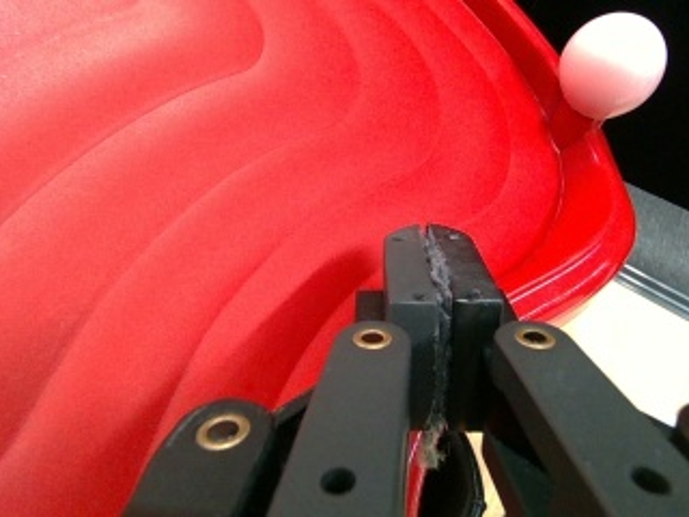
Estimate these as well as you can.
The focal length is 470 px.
Give me the range from the camera to the knob located at column 612, row 63. Report lengths in inches.

Approximately 5.4 inches.

8.4 inches: is the point at column 582, row 59 farther than that from the camera?

No.

Estimate the distance from the camera to the point at column 623, row 472. Report lengths in inches.

Approximately 1.8 inches.

Tell me the distance from the camera to the point at column 593, row 48. Report lengths in inches.

Approximately 5.5 inches.

Is the point at column 524, row 384 located more distant from the camera compared to the point at column 610, row 238?

No.

Going by depth from the camera, is the point at column 666, row 106 the nearer one relative to the point at column 625, row 382?

No.

What is the Euclidean distance between the point at column 625, row 382 and the knob located at column 612, row 63? Report lengths in inches.

Approximately 16.3 inches.

Quick check: how far is the point at column 524, row 384 from the point at column 623, row 472? Report lengths in inches.

Approximately 0.7 inches.

